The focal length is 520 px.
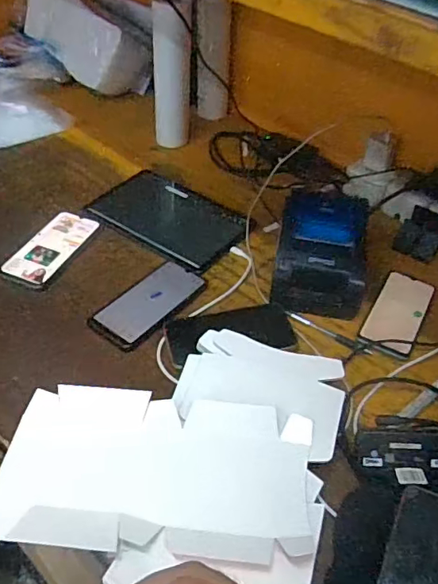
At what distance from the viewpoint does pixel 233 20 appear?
1.001 meters

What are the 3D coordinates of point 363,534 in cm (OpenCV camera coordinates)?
(14.3, 23.9, 49.8)

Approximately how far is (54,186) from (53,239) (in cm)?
15.0

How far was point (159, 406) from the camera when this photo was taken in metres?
0.582

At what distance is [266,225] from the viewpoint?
0.867m

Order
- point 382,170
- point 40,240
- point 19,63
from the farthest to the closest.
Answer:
point 19,63, point 382,170, point 40,240

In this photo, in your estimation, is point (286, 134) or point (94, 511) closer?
point (94, 511)

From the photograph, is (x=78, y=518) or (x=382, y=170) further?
(x=382, y=170)

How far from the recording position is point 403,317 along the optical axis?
71.0 centimetres

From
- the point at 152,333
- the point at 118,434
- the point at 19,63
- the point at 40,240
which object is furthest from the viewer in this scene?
the point at 19,63

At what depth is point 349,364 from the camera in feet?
2.222

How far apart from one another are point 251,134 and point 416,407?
605mm

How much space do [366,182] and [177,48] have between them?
397 millimetres

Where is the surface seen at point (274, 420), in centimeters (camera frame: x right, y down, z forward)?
(6.2, 14.2, 56.5)

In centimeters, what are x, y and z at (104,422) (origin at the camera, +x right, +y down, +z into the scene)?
(-12.7, 14.5, 57.2)

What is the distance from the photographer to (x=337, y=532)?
512mm

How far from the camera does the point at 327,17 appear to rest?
493 mm

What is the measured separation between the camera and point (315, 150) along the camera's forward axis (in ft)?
3.090

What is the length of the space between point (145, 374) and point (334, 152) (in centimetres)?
53.6

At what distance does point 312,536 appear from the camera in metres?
0.488

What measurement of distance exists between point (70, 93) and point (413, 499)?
3.290 feet

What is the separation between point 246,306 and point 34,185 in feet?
1.447

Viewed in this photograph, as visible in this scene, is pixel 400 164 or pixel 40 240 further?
pixel 400 164
